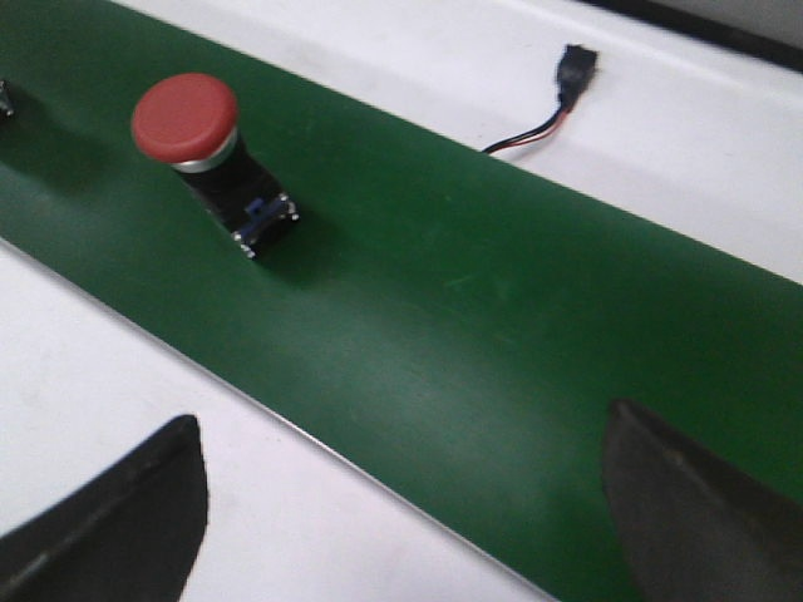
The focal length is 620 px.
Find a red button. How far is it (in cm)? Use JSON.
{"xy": [185, 118], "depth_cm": 20.4}
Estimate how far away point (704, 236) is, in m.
0.326
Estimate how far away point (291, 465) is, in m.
0.307
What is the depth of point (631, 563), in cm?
10.7
